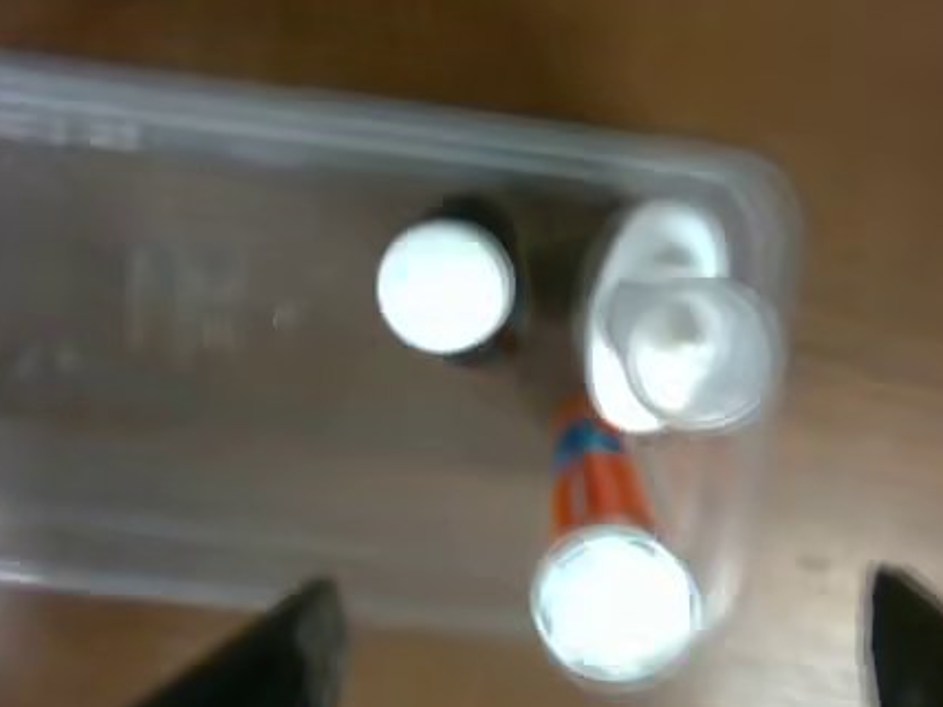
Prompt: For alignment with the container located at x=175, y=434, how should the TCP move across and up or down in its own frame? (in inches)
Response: 6.4 inches left and 3.0 inches down

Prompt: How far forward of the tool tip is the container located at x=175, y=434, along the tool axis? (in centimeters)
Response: 17.3 centimeters

